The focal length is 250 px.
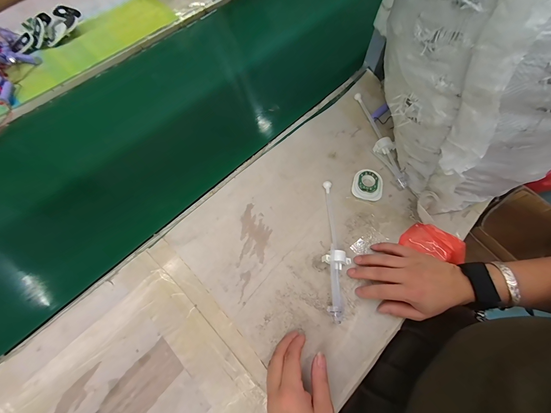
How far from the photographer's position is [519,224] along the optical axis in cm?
97.1

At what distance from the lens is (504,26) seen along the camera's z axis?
0.196 meters

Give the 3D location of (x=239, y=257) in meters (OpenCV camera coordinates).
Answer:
(-0.055, 0.078, 0.381)

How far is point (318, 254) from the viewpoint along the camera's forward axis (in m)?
0.376

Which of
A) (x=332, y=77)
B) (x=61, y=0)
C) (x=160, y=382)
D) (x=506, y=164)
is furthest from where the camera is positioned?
(x=332, y=77)

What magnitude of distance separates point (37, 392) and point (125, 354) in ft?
0.349

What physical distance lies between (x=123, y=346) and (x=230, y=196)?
256 mm

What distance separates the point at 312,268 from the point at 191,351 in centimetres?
19.9

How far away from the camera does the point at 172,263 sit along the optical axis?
374 millimetres

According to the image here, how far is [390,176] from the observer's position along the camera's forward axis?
0.423m

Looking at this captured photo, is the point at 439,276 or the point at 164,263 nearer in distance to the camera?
the point at 439,276

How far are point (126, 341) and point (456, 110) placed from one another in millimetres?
506

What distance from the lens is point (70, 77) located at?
0.531m

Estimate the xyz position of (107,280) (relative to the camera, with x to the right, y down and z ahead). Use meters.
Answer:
(-0.240, 0.107, 0.358)

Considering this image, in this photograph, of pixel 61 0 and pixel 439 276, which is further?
pixel 61 0

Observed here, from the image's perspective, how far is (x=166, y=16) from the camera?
609mm

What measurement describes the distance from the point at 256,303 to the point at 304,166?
245mm

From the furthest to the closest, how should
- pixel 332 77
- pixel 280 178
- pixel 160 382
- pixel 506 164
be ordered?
pixel 332 77, pixel 280 178, pixel 160 382, pixel 506 164

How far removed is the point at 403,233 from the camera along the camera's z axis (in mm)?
383

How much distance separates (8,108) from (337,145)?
0.640 m

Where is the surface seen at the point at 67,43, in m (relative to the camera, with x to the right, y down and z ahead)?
(-0.466, -0.365, 0.571)

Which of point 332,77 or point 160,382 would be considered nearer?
point 160,382

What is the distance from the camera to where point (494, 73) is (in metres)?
0.223
